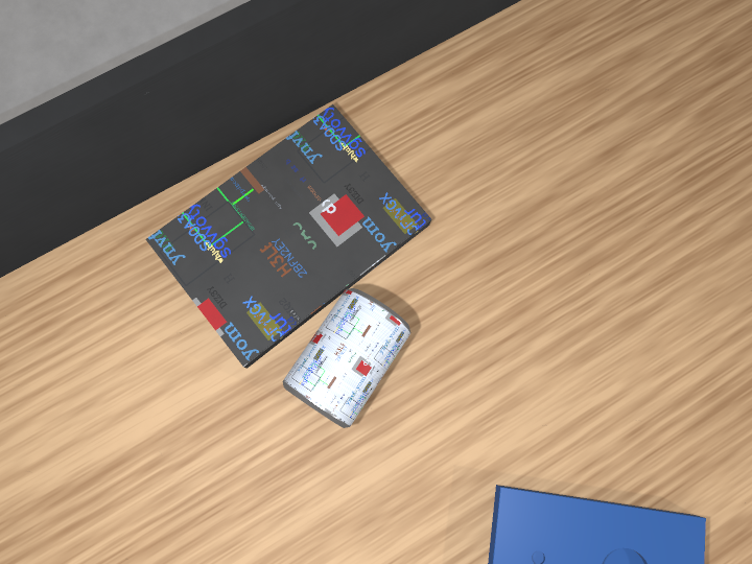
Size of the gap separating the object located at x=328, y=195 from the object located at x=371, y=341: 1 centimeter
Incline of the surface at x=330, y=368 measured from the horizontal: 8°
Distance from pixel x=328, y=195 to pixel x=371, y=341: 17 centimeters
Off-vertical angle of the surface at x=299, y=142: 90°
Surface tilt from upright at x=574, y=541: 90°
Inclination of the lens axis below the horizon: 78°
